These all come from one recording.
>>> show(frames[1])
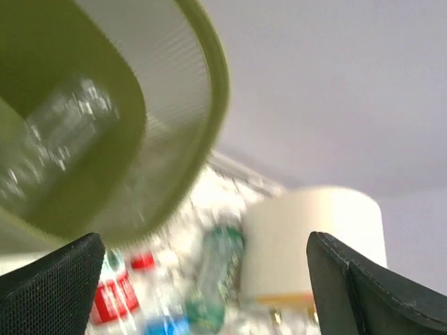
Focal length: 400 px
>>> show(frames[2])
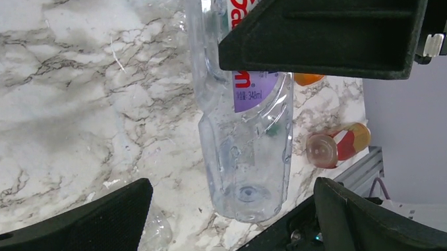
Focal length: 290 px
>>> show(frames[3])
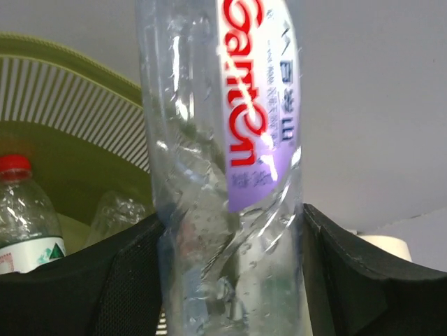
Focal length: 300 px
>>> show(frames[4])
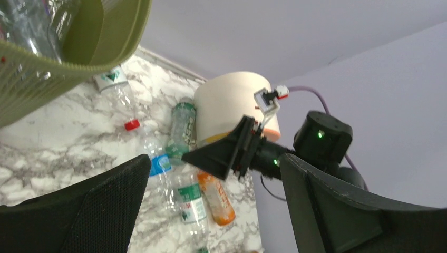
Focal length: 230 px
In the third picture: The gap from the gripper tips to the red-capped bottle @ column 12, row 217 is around 29 centimetres.
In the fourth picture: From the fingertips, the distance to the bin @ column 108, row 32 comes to 26 centimetres.
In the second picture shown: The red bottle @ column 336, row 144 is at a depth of 51 centimetres.
